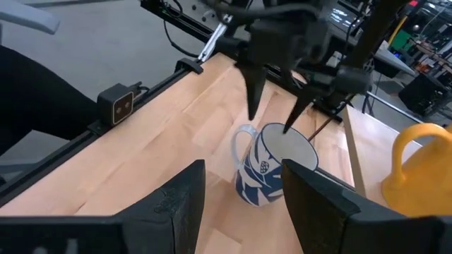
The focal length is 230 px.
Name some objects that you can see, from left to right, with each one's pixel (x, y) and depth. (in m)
black power outlet box: [114, 104], 0.314 m
blue and white mug: [258, 182], 0.305 m
yellow mug: [422, 185], 0.203 m

